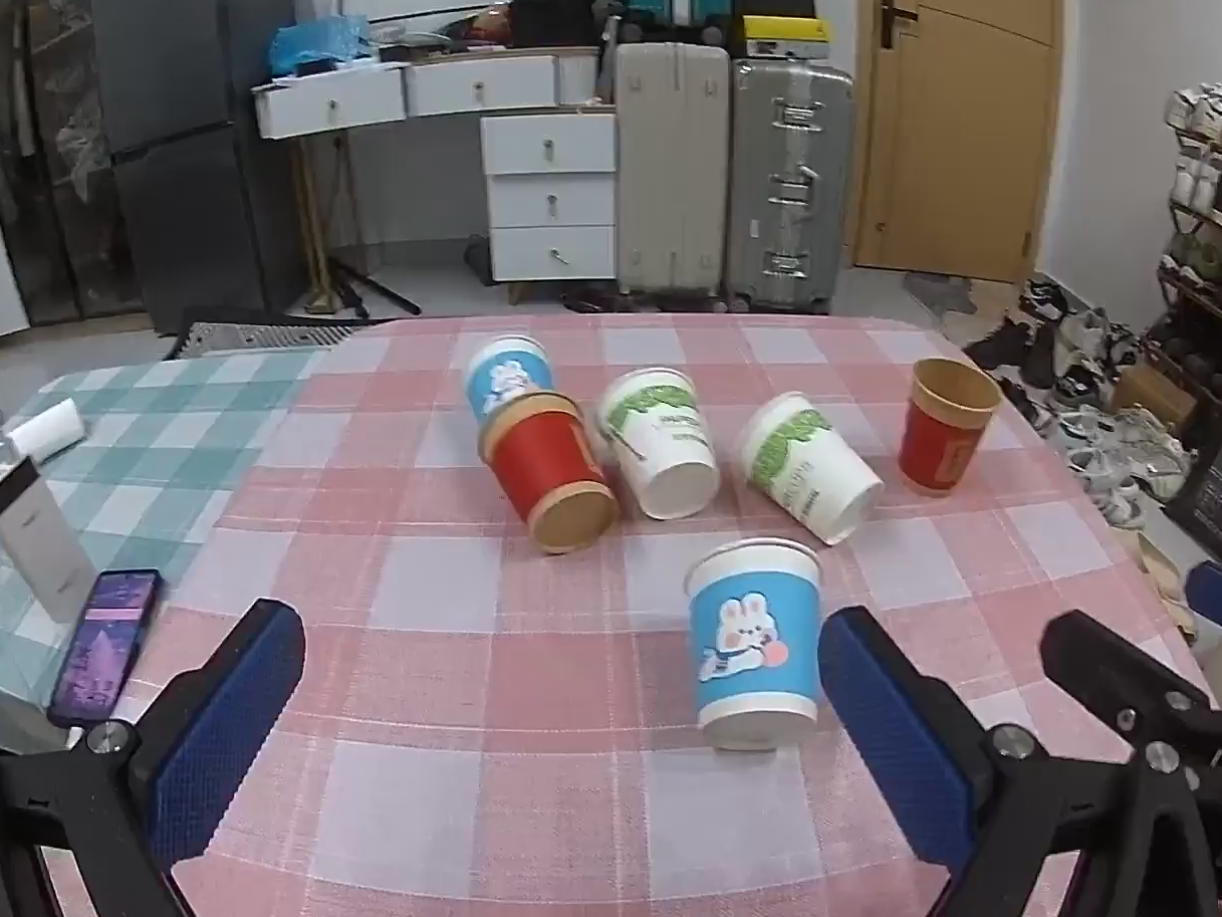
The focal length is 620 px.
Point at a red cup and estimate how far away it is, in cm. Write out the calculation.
Pixel: (533, 438)
Edge pixels: (513, 399), (586, 545)
Apparent size = sqrt((586 - 513)**2 + (545 - 399)**2) = 163 px
Physical size ~ 10.3 cm
Distance from the camera = focal length * physical size / apparent size = 620 * 10.3 / 163 = 39.2 cm
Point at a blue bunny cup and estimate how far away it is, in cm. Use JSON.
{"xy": [751, 593], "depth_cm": 26.5}
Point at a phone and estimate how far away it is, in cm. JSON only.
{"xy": [109, 633], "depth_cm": 40.0}
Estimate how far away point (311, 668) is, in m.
0.308
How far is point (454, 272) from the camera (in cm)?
212.4
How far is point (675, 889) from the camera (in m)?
0.207
